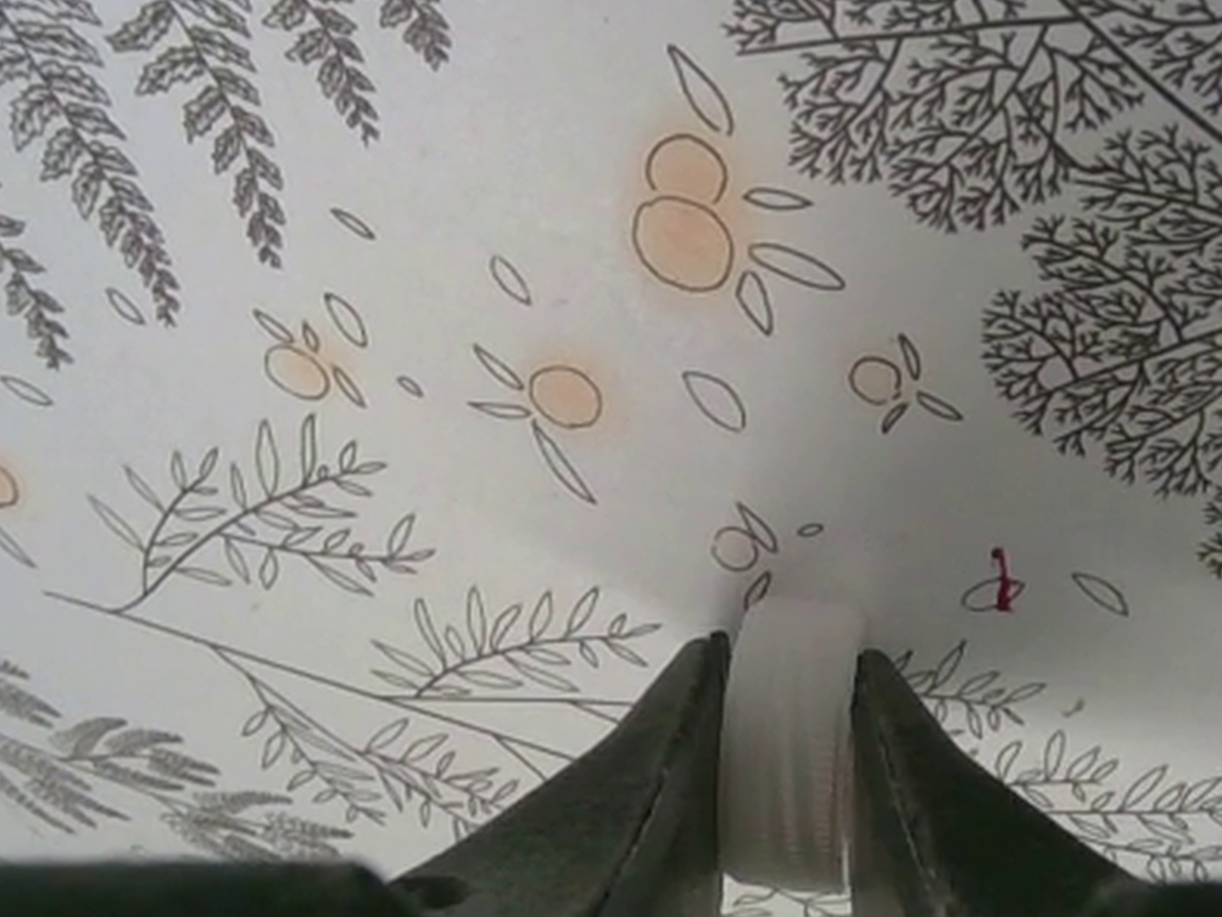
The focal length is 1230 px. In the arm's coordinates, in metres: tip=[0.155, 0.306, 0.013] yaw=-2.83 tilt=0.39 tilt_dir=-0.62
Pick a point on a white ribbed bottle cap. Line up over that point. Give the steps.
White ribbed bottle cap: pixel (796, 756)
Going straight down, the gripper lands at: (783, 670)
Error right in the image ~ 0.005 m
Error up in the image ~ -0.002 m
Image right, in the arm's axes = (cos(yaw), sin(yaw)) = (cos(-2.83), sin(-2.83)) = (-0.952, -0.307)
Image up, in the arm's axes = (-sin(yaw), cos(yaw)) = (0.307, -0.952)
Move = error right * image right + error up * image up = 0.005 * (-0.952, -0.307) + (-0.002) * (0.307, -0.952) = (-0.005, 0.000) m
New position = tip + move = (0.155, 0.306) + (-0.005, 0.000) = (0.150, 0.306) m
Distance to move = sqrt((-0.005)**2 + 0.000**2) = 0.005 m
Lined up before moving (within 0.02 m)? 0.005 < 0.02, so yes
